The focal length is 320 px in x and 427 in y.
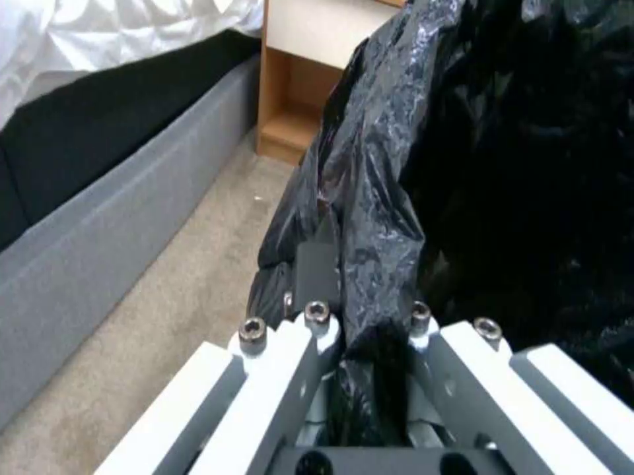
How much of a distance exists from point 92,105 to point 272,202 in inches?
19.77

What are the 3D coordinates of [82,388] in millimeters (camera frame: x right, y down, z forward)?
(-394, 192, 534)

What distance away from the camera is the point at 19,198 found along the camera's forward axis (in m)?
0.439

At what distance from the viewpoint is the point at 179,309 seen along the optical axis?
0.668 metres

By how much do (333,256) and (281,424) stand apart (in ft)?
0.164

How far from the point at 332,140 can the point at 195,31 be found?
64.3 cm

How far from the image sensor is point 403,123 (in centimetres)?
11.2

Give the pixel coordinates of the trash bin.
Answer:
(514, 197)

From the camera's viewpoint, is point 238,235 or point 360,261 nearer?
point 360,261

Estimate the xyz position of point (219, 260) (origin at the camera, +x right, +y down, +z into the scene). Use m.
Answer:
(-0.234, 0.045, 0.773)

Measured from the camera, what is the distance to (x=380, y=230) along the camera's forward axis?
0.330 feet

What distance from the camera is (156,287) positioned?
2.264 ft

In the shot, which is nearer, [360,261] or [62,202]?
[360,261]

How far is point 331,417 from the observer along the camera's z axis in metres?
0.096

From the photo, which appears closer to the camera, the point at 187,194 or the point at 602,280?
the point at 602,280

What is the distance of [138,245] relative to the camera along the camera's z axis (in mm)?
669

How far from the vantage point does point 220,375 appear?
7.8 cm

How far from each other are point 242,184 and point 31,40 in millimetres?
626
